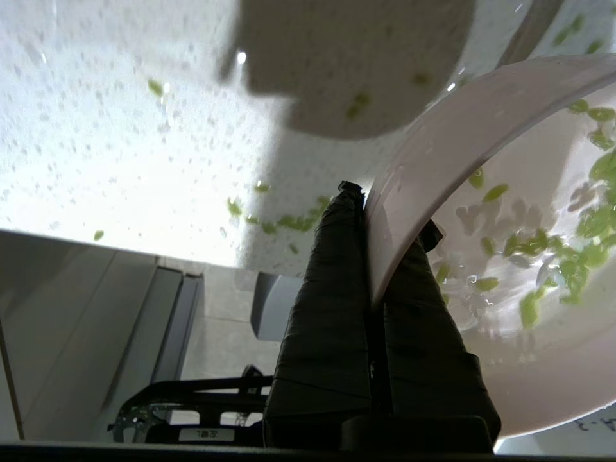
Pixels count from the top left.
Operator: Depth of the bowl at (586, 359) from the viewer?
Robot: 0.163m
Operator: Calculate the distance from the spot at pixel (260, 188) to the bowl at (586, 359).
Robot: 0.183m
Operator: What's the distance to the spot at pixel (266, 203) from the camera position?
Robot: 0.257m
Operator: Hey, which is nearer the camera, the spot at pixel (251, 167) or the spot at pixel (540, 364)?
Robot: The spot at pixel (540, 364)
Operator: the spot at pixel (576, 230) further than 0.4m from cam
Robot: No
Operator: Camera-to-spot at pixel (139, 124) range?
Robot: 0.230m
Operator: Depth to the spot at pixel (36, 142), please.
Robot: 0.234m
